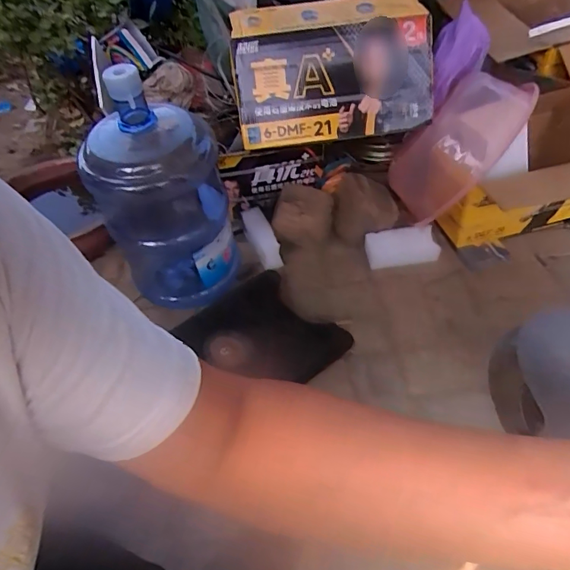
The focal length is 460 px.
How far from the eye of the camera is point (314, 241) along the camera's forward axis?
112.5 centimetres

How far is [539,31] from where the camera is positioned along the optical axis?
37.11 inches

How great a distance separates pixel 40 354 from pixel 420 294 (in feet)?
2.905

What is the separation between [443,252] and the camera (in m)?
1.085

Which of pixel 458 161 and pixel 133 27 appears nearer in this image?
pixel 458 161

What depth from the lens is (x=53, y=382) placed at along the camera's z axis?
0.226 m

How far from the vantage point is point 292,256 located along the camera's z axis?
1087 millimetres

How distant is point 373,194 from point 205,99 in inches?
20.10

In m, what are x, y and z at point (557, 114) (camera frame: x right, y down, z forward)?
(0.622, -0.389, 1.047)

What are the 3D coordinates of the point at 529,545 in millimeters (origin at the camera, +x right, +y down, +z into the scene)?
(120, 127, 224)

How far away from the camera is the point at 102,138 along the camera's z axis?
0.787m

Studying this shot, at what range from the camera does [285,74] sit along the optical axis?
904 mm

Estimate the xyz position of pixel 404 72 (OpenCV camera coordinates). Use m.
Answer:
(0.236, -0.423, 0.910)

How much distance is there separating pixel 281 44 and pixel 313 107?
130 millimetres

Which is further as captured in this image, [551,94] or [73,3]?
[73,3]

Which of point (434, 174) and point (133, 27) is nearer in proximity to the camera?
point (434, 174)

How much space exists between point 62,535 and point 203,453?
141 mm

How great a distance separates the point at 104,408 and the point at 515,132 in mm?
932

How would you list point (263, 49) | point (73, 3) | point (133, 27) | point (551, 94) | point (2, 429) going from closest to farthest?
point (2, 429), point (263, 49), point (551, 94), point (133, 27), point (73, 3)

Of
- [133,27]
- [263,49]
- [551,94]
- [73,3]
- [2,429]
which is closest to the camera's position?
[2,429]

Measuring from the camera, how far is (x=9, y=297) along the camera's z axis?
20.5cm

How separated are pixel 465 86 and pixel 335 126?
0.297 meters

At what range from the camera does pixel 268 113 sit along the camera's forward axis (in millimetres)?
915
